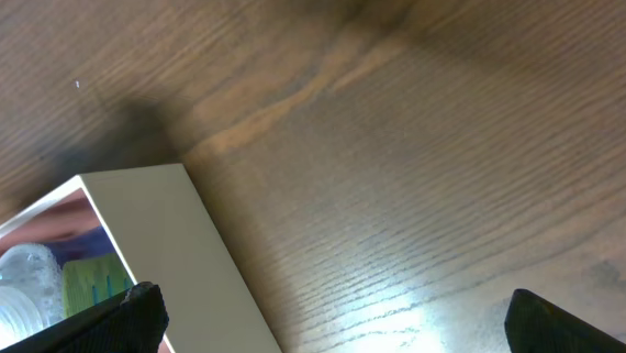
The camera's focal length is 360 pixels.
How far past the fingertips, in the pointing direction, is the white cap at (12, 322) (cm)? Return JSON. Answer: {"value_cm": 6.2}
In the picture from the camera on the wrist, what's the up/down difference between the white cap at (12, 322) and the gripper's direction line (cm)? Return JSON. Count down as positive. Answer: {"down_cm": 6.7}
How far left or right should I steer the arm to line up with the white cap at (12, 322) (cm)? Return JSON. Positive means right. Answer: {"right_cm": -16.2}
